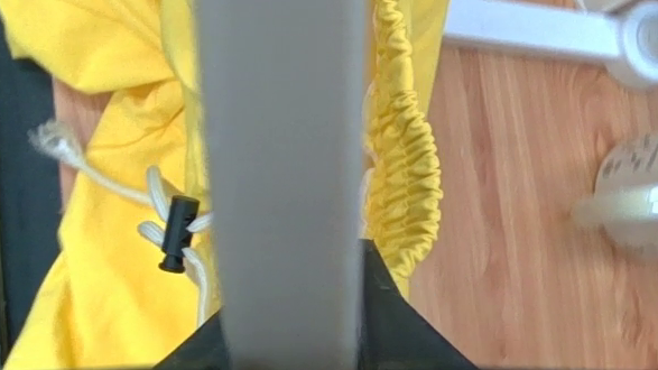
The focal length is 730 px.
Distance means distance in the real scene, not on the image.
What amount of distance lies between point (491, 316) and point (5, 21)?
13.40 inches

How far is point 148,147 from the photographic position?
1.264ft

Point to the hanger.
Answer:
(280,20)

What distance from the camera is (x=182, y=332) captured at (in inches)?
15.30

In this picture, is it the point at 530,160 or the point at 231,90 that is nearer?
the point at 231,90

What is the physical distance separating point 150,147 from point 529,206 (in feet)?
0.83

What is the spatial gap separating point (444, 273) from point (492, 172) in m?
0.08

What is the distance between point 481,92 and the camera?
48.6cm

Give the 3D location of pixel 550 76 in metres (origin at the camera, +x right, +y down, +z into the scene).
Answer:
(0.155, -0.075, 0.500)

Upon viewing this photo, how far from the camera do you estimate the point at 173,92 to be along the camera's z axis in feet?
1.28

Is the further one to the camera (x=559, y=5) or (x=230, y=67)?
(x=559, y=5)

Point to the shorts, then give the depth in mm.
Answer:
(98,20), 381 mm

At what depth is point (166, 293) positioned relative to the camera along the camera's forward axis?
1.284 feet

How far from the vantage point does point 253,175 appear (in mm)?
50

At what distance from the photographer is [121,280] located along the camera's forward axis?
1.278 ft

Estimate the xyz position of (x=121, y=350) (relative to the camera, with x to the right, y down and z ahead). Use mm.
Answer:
(-109, 87, 385)

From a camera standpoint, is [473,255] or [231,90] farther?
[473,255]

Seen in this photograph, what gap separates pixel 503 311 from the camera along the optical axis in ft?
1.55

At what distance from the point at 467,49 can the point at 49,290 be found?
302 millimetres
